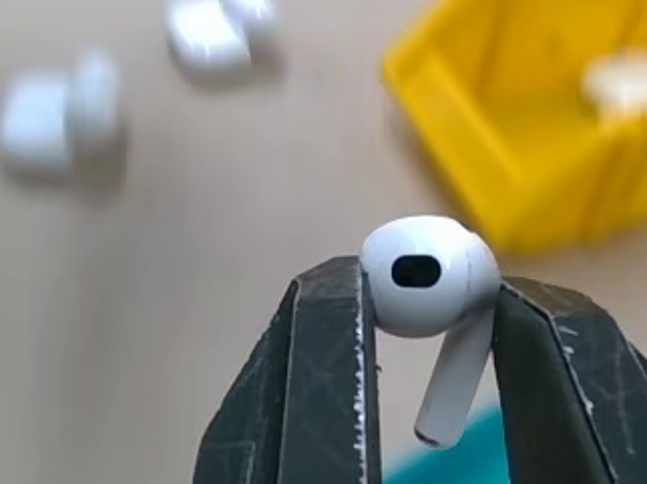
Please tell me whether point x=272, y=101 or point x=445, y=418 is farther from the camera. point x=272, y=101
Where along the depth axis is point x=541, y=320, counting from the camera? Use inches. 3.1 inches
Tell me the distance between point x=382, y=308 and point x=541, y=320. Use inches. 0.9 inches
Which of these two is further from the camera: point x=382, y=308, point x=549, y=77? point x=549, y=77
What depth does the camera see point x=258, y=426 at? Use inches. 2.6 inches
Let me check the distance from point x=445, y=418 to point x=272, y=101. Use inches. 12.2 inches
Find the distance between point x=599, y=89 and the camera. Use inches. 15.6 inches
